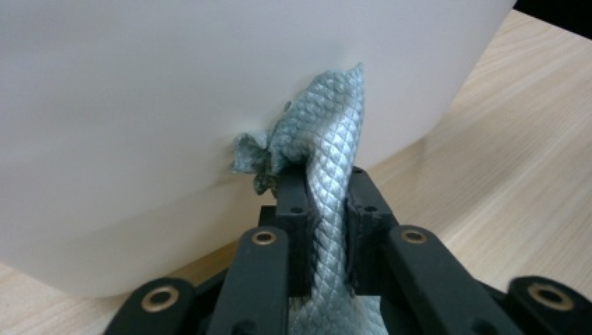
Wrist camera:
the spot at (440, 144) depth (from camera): 8.6 in
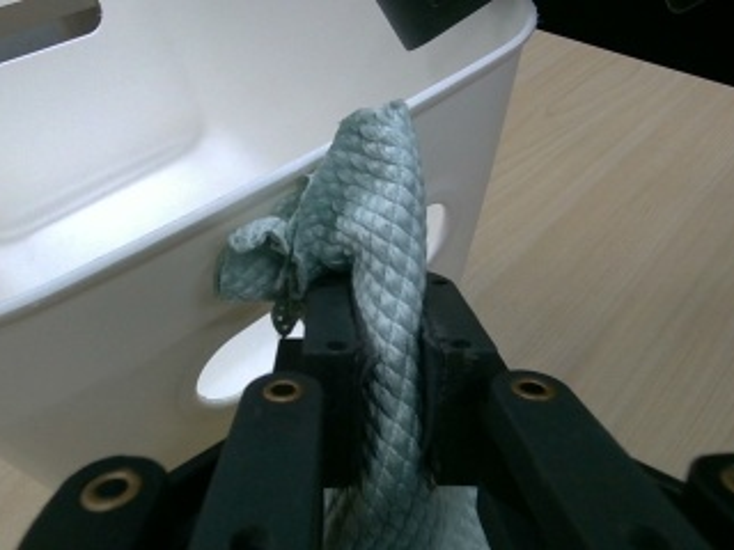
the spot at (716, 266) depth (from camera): 10.9 in
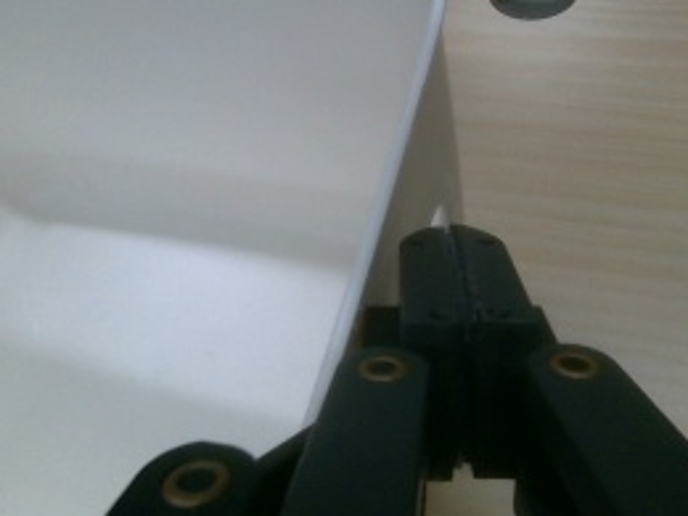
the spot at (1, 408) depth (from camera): 10.0 in
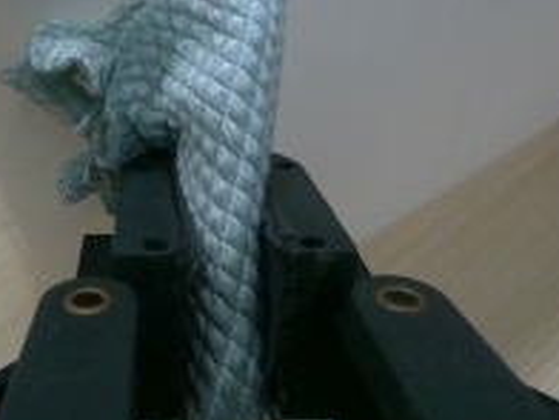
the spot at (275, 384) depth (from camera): 3.3 in
